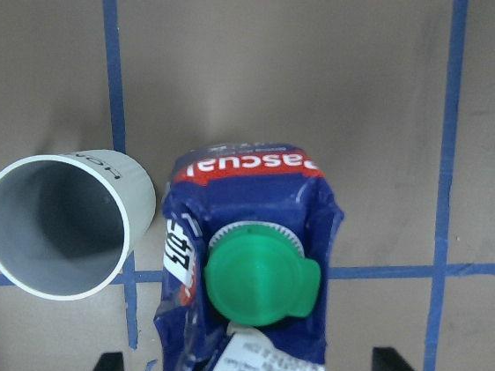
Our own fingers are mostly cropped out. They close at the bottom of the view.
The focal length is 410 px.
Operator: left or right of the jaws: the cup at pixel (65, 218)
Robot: Compared with the jaws, the cup at pixel (65, 218) is off to the left.
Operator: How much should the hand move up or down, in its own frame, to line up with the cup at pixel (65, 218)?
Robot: The gripper's vertical error to the cup at pixel (65, 218), expressed in its own frame, is 3.5 cm up.
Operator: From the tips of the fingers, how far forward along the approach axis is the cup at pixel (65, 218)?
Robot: Along where the gripper points, the separation between its tips and the cup at pixel (65, 218) is 15.8 cm.
